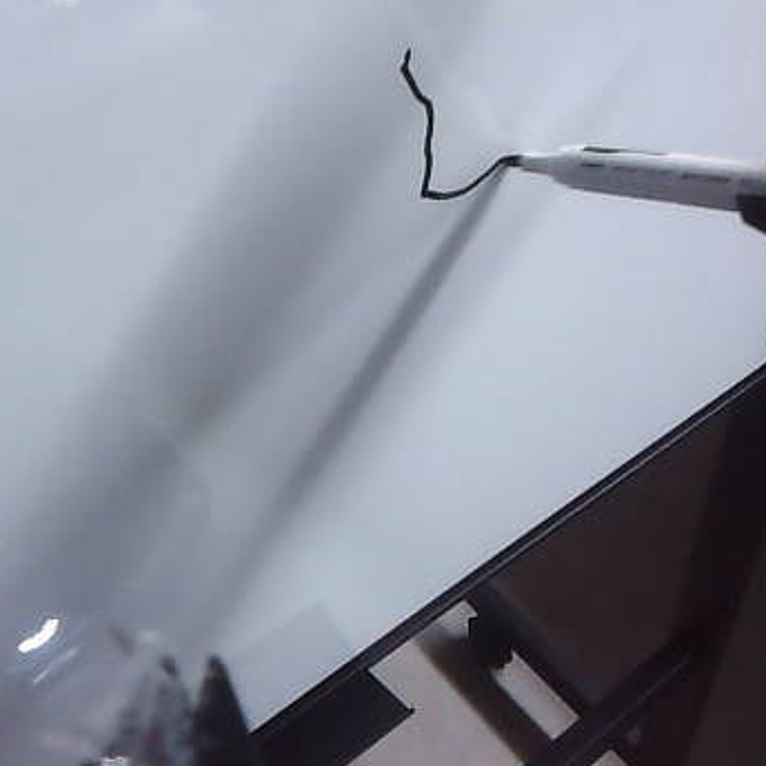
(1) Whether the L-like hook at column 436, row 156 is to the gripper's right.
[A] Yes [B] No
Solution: A
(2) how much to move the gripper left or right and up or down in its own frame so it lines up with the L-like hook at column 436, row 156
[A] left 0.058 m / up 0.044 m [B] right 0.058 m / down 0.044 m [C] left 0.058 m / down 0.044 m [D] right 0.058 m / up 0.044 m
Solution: B
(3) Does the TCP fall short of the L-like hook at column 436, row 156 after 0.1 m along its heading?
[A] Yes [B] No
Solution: A
